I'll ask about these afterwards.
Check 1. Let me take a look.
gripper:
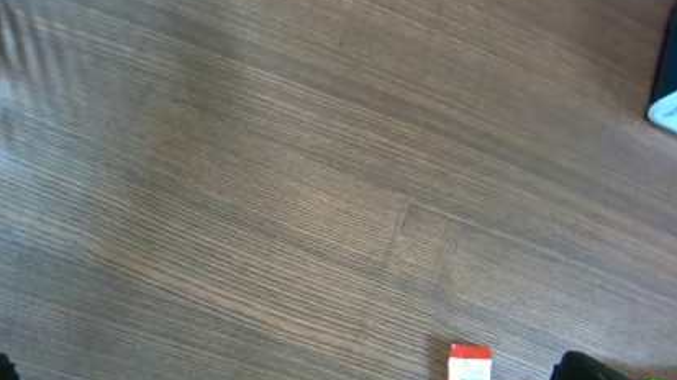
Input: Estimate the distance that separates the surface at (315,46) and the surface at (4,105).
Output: It comes to 17.9 cm.
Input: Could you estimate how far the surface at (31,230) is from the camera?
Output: About 26.5 cm from the camera.
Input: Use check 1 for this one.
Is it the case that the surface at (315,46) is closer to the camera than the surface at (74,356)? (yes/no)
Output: no
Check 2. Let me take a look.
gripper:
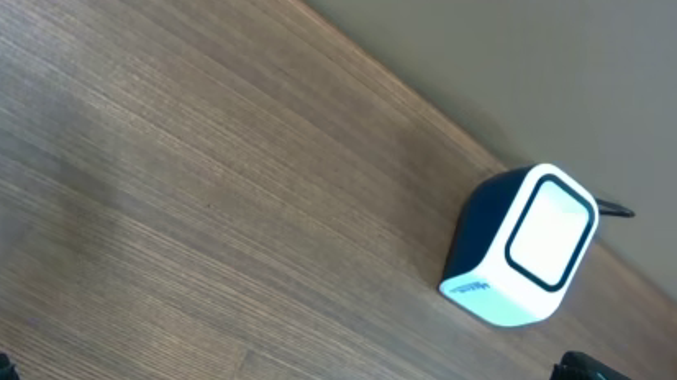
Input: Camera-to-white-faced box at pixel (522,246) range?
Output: The white-faced box at pixel (522,246) sits about 44.0 cm away.
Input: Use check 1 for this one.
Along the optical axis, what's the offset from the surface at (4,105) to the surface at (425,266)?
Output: Approximately 5.4 cm.
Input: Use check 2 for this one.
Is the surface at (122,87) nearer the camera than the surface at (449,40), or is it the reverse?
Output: That's the surface at (122,87).
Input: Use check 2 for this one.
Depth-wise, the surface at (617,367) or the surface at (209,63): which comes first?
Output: Closer: the surface at (209,63)
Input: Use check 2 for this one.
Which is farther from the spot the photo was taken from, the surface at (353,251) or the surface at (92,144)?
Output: The surface at (353,251) sits farther back.
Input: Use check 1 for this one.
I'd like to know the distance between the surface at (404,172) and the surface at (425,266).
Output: About 5.7 cm.
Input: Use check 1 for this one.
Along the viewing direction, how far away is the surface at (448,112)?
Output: It's 34.2 cm away.
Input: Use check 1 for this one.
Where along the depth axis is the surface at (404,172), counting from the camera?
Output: It's about 32.8 cm away.
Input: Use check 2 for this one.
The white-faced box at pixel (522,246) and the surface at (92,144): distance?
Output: The distance is about 33.5 cm.
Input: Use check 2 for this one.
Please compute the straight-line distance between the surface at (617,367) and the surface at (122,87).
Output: Looks like 55.6 cm.
